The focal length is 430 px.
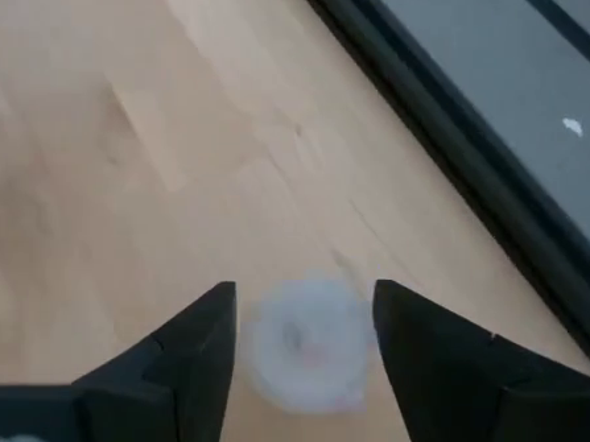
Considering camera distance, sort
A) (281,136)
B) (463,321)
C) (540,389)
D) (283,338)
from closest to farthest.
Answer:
1. (540,389)
2. (463,321)
3. (283,338)
4. (281,136)

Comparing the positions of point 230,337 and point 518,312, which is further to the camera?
point 518,312

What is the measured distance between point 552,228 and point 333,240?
8.5 centimetres

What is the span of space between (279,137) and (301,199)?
0.033 m

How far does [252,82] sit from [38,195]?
0.376 ft

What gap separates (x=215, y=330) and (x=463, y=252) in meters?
0.141

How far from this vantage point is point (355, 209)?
7.54 inches

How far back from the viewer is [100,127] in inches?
7.80

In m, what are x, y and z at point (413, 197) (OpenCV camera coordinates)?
(0.053, -0.011, 0.195)

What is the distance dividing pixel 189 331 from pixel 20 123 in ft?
0.593

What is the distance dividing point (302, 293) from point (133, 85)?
13.3 cm

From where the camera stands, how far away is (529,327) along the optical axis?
17.8cm

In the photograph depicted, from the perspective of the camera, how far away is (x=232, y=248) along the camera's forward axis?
0.182 metres

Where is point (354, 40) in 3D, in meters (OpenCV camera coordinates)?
(0.029, -0.090, 0.215)

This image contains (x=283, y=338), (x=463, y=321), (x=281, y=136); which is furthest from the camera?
(x=281, y=136)

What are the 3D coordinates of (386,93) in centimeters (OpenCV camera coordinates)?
(4.3, -6.2, 20.9)

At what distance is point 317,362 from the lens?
16.8 cm

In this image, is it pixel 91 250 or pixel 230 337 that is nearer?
pixel 230 337

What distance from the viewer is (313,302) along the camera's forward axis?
0.579ft

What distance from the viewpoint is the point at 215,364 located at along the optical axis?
0.078m

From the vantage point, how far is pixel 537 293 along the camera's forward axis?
182 millimetres

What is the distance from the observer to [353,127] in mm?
206

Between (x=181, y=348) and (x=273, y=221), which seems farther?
(x=273, y=221)
